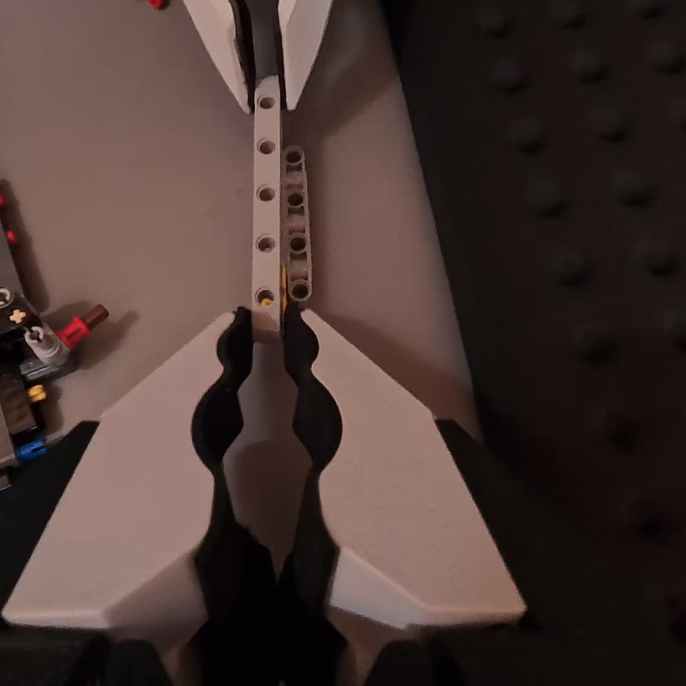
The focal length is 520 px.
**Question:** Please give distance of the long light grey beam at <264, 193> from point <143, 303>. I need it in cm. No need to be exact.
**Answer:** 5

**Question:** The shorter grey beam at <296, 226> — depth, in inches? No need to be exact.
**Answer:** 7

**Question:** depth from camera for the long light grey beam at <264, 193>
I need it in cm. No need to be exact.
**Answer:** 15

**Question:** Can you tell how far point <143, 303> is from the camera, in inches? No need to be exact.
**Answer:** 6

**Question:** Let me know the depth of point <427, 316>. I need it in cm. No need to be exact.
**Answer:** 17

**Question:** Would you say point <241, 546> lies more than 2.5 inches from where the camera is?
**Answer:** Yep

